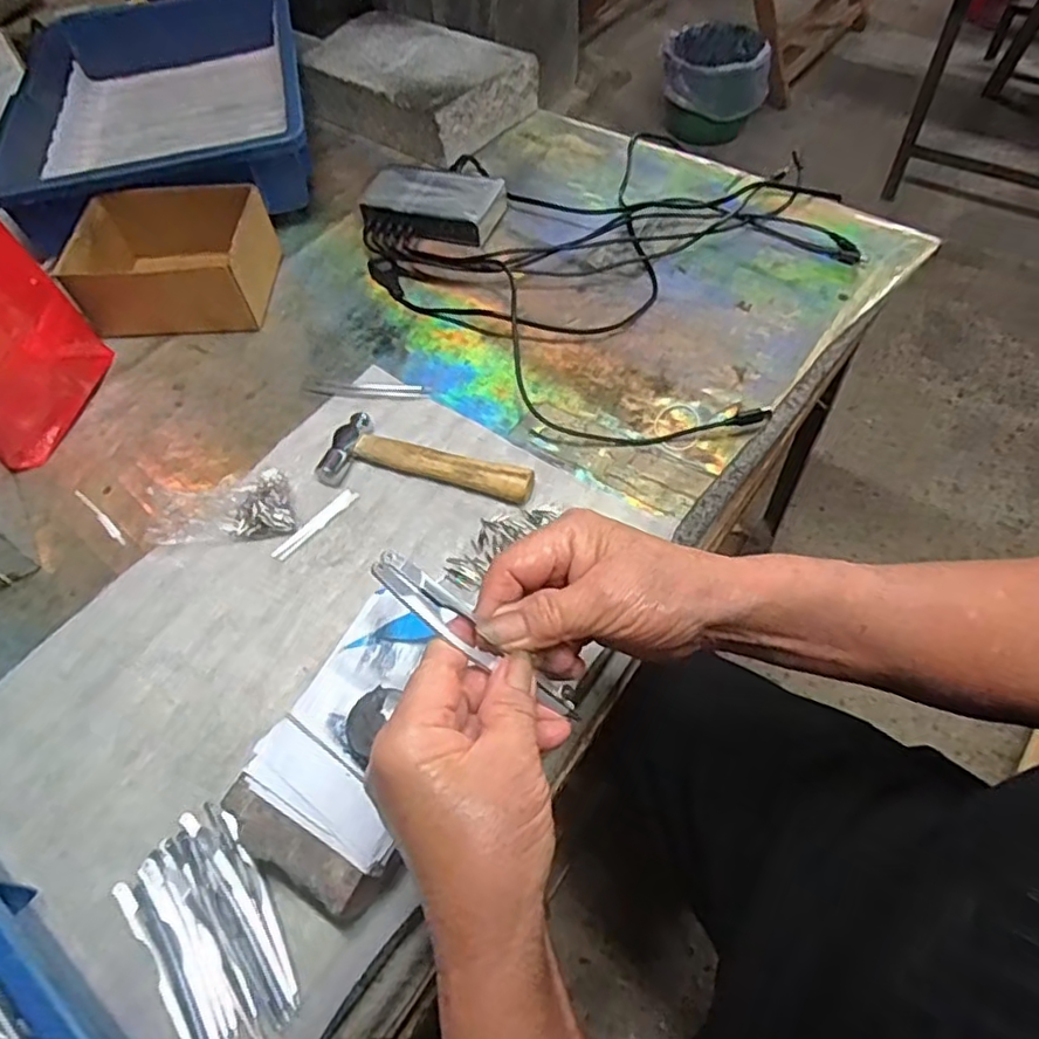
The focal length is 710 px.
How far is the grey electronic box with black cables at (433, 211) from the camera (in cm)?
68.6
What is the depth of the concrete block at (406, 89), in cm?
79.5
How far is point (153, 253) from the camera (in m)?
0.602
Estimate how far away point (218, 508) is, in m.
0.491
